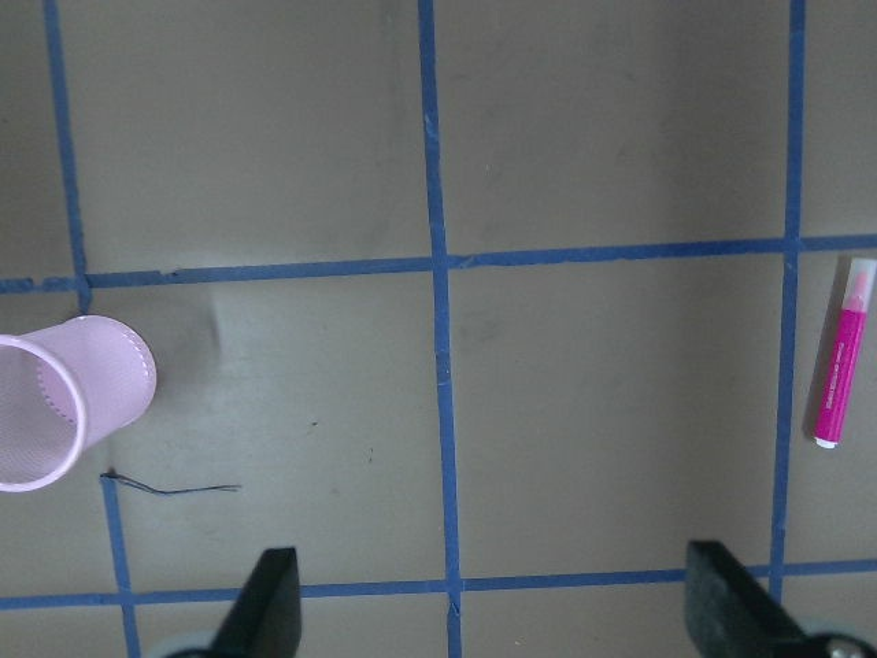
fingertip-to-pink pen distance = 0.39 metres.
